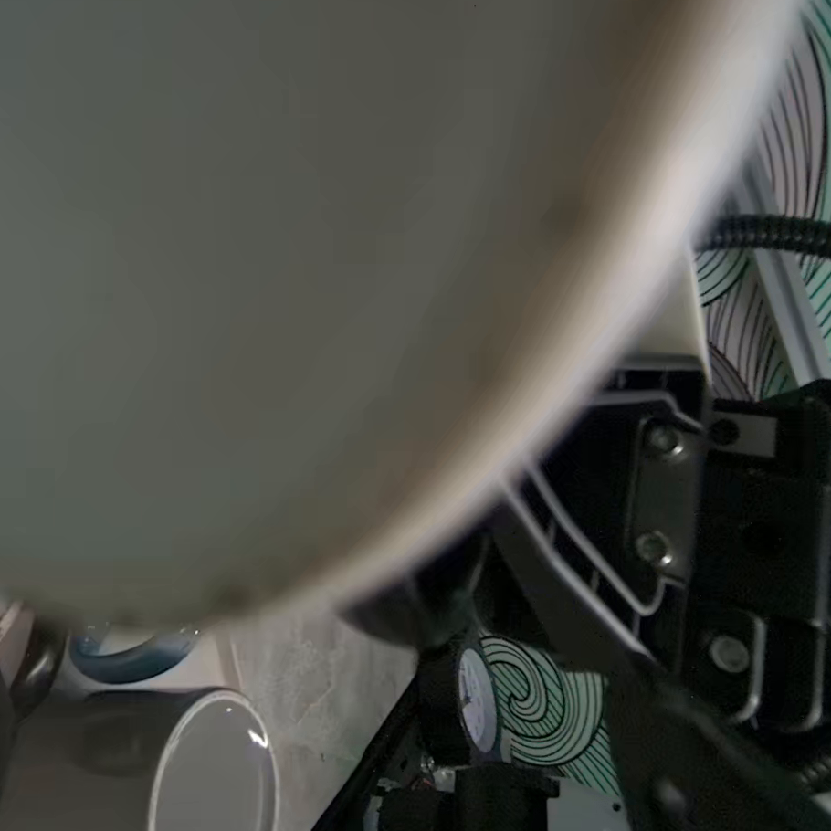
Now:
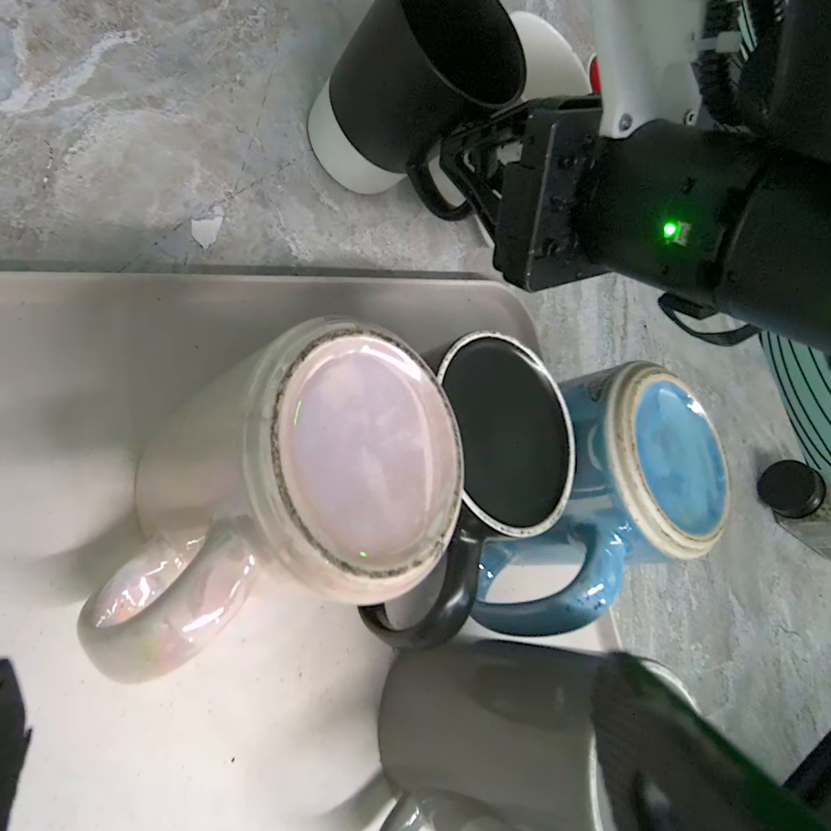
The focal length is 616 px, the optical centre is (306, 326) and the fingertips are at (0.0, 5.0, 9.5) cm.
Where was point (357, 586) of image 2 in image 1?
out of view
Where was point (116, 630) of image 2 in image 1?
out of view
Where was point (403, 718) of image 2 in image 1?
[19, 785]
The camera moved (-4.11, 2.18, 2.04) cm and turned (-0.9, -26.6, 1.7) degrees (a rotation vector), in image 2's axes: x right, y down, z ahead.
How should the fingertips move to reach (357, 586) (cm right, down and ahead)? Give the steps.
In image 1: out of view, so can't triangulate
Depth: about 18.0 cm
Right of the camera: about 1.5 cm
Down from the camera: about 7.1 cm
From the fingertips = (right, down, depth) - fingertips = (1.5, 7.1, 18.0) - (0.0, 5.0, 9.5) = (1.5, 2.1, 8.5) cm
Is that point where the fingertips would close? no
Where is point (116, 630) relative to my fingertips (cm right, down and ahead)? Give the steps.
In image 1: out of view, so can't triangulate
Depth: about 18.4 cm
Right of the camera: about -5.7 cm
Down from the camera: about 8.5 cm
From the fingertips = (right, down, depth) - fingertips = (-5.7, 8.5, 18.4) - (0.0, 5.0, 9.5) = (-5.7, 3.5, 8.9) cm
Is that point where the fingertips would close? no
